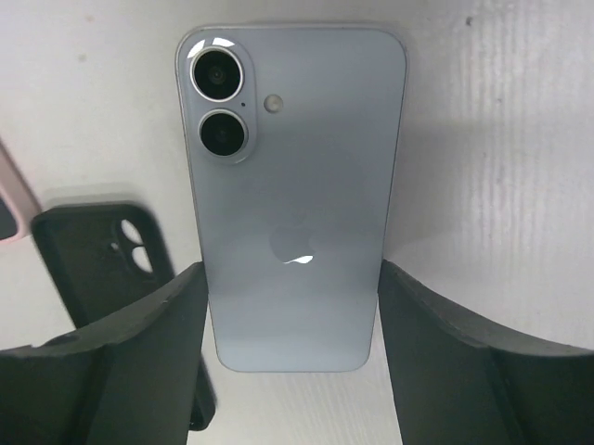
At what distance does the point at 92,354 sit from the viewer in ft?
0.202

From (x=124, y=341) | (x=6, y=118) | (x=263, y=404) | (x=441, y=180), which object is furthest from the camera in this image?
(x=263, y=404)

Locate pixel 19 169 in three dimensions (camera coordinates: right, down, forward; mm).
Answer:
(-149, -31, 191)

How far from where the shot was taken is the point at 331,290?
0.472ft

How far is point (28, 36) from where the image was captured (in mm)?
159

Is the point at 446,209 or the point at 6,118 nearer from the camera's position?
the point at 446,209

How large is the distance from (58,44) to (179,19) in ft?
0.203

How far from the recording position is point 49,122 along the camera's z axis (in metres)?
0.175

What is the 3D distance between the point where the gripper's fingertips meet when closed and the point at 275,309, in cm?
1.8

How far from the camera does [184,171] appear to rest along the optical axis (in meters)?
0.167

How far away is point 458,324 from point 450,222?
2.57 inches

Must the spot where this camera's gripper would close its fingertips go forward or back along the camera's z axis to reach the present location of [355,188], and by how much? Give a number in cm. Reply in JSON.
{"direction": "back", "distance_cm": 2.7}

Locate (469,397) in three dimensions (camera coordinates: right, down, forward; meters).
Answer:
(0.033, 0.032, 0.068)

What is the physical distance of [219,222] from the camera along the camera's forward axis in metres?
0.131

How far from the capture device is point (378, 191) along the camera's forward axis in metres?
0.123

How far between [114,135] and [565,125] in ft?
0.597

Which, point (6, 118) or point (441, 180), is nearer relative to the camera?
point (441, 180)

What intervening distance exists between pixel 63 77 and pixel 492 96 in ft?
0.588

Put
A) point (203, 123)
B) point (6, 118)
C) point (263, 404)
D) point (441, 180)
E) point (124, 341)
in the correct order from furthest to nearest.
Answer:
1. point (263, 404)
2. point (6, 118)
3. point (441, 180)
4. point (203, 123)
5. point (124, 341)

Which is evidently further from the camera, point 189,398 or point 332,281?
point 332,281

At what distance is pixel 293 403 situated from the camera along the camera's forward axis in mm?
211

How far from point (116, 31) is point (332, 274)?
0.133 meters

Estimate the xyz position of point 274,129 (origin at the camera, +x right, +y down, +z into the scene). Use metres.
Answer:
(-0.007, -0.031, 0.113)

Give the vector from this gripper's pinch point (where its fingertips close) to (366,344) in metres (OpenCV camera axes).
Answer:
(0.031, 0.033, 0.008)

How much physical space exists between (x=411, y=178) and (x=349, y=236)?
35 millimetres

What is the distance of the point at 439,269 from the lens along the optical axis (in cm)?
14.6

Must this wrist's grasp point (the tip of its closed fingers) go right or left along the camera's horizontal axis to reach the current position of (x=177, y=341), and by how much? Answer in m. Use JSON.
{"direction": "left", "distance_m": 0.033}
